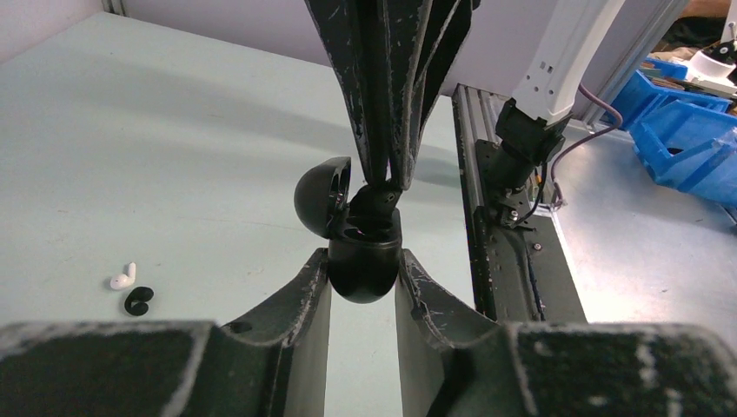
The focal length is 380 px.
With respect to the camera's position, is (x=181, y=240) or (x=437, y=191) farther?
(x=437, y=191)

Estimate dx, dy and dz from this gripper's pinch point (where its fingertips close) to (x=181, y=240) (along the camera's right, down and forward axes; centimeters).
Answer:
(-20.6, 1.5, 25.7)

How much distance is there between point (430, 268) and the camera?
45.7 centimetres

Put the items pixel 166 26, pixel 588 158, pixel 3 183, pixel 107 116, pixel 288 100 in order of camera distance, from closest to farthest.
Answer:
pixel 3 183 → pixel 107 116 → pixel 288 100 → pixel 588 158 → pixel 166 26

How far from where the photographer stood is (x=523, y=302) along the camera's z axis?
1.459 feet

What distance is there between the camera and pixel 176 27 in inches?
30.65

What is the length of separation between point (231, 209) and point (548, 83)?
40.9cm

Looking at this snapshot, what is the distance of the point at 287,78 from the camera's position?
0.69 metres

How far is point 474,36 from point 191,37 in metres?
0.55

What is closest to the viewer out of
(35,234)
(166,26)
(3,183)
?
(35,234)

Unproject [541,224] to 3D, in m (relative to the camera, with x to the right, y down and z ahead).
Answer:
(0.250, 0.023, 0.549)

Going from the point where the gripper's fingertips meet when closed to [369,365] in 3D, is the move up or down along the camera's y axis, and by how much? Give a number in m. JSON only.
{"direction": "down", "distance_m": 0.131}

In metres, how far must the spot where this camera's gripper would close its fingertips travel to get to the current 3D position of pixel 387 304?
0.27

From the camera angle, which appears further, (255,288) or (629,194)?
(629,194)

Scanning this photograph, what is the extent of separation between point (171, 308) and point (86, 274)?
3.59 inches

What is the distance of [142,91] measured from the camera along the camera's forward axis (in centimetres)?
57.0

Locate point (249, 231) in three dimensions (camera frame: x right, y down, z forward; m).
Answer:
(-0.141, 0.026, 0.435)

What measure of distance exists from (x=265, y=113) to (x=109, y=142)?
0.716 feet

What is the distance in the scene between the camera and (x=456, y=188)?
0.57m

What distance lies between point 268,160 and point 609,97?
0.72m

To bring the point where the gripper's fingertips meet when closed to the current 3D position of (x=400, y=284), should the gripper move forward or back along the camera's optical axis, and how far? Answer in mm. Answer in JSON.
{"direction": "back", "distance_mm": 33}

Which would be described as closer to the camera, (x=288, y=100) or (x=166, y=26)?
(x=288, y=100)

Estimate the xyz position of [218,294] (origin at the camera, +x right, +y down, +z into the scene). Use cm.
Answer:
(-15.3, 8.5, 37.4)

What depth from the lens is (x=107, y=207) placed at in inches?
16.32

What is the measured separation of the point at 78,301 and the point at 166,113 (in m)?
0.31

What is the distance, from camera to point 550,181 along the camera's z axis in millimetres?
631

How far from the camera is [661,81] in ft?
2.69
